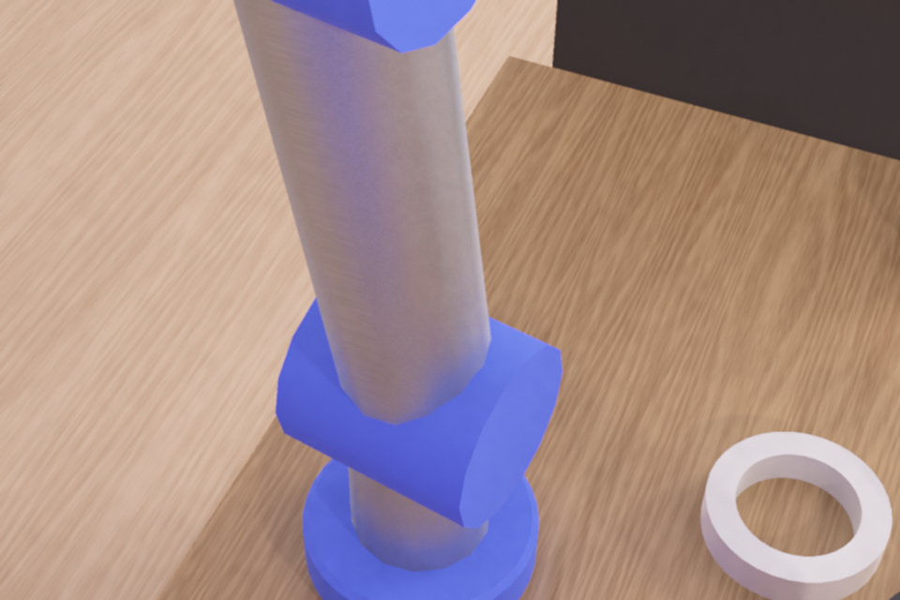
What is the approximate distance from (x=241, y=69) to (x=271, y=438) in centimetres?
160.8

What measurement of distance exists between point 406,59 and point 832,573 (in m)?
0.477

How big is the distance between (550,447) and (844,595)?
0.202 meters

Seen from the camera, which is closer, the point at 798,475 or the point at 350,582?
the point at 350,582

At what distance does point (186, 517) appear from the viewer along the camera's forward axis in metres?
1.919

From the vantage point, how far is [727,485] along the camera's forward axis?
951 mm

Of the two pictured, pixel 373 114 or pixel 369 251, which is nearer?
pixel 373 114

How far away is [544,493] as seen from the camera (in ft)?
3.197

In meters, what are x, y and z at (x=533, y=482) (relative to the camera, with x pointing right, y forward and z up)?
(0.053, 0.980, -0.115)

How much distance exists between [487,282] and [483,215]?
6.9cm

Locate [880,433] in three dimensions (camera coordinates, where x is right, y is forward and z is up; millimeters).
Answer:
(280, 1011, -87)

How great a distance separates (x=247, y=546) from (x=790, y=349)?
39.0 centimetres

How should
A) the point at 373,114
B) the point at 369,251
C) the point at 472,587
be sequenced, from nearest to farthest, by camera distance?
1. the point at 373,114
2. the point at 369,251
3. the point at 472,587

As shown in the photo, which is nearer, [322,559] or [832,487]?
[322,559]

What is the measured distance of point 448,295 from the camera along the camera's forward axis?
709 mm

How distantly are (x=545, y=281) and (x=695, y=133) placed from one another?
0.204 m

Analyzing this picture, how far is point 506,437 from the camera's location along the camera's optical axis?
80.9cm

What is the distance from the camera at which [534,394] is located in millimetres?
822

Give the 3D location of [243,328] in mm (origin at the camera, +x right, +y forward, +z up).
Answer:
(-283, 2136, -39)

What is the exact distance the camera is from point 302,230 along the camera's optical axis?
68.2cm

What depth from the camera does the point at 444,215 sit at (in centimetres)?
66.6

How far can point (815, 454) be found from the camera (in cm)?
96.8

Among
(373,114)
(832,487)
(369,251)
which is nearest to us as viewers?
(373,114)
